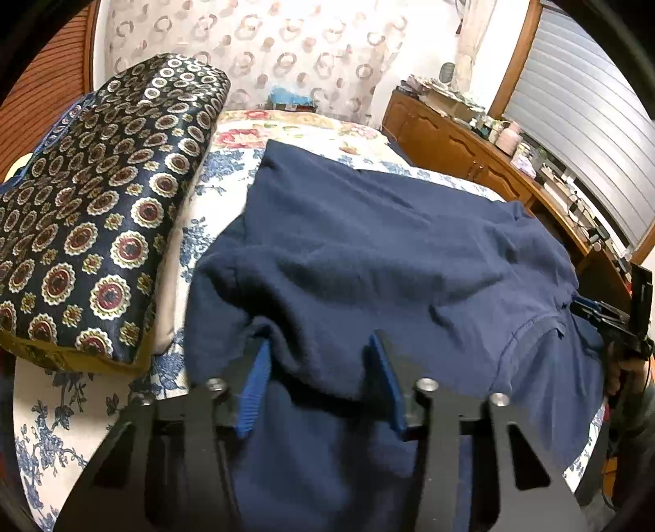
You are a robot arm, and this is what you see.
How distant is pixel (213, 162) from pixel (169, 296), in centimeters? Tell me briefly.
The estimated distance from pixel (213, 162) to pixel (169, 296) is 16.4cm.

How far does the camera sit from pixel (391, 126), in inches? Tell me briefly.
Pixel (391, 126) sits 69.9in from the camera.

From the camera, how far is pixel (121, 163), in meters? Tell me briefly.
The range from the camera to pixel (121, 163) is 0.089m.

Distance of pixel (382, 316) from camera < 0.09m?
nope

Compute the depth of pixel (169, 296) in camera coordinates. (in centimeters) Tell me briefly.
Relative to the camera, pixel (169, 296) sits at a depth of 12.3cm.

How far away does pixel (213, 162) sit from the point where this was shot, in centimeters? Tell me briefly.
Pixel (213, 162) has a depth from the camera of 22.3cm.

